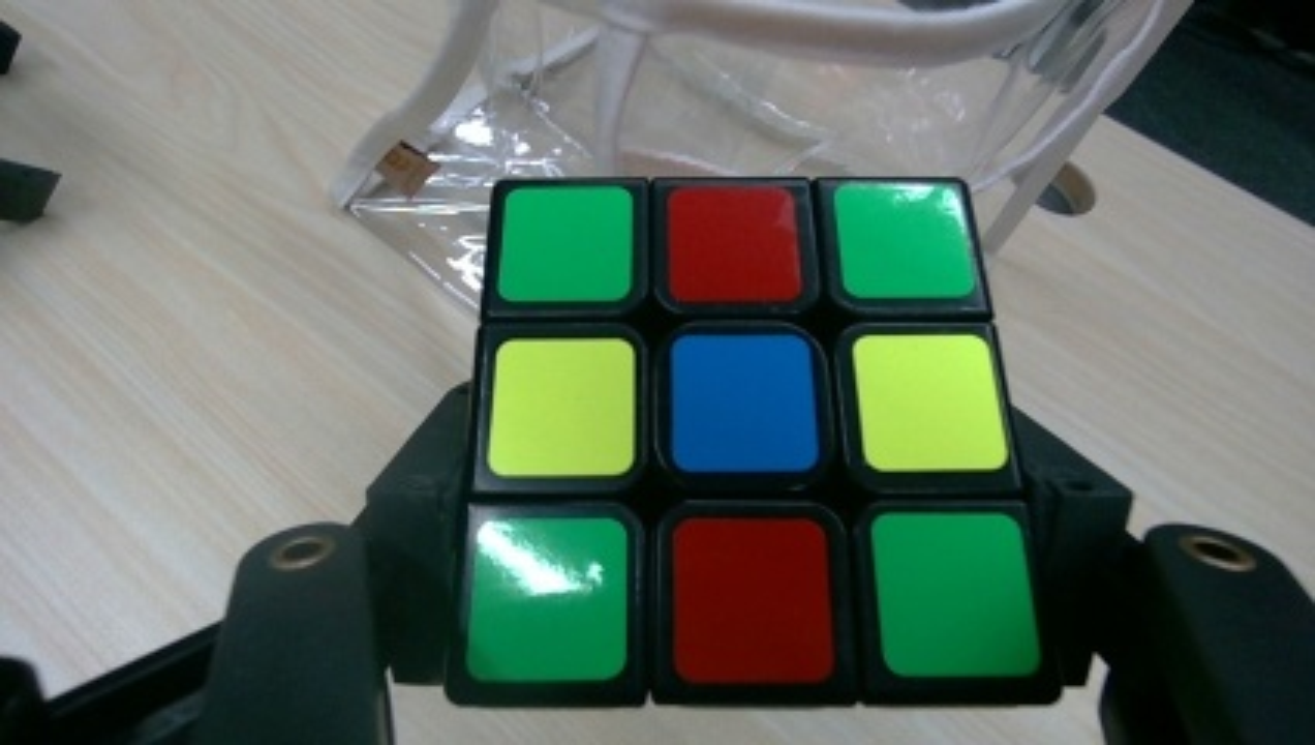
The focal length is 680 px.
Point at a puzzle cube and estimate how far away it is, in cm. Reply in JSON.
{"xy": [736, 436], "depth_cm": 6.3}
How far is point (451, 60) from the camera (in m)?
0.188
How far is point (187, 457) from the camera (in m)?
0.232
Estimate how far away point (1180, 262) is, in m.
0.355
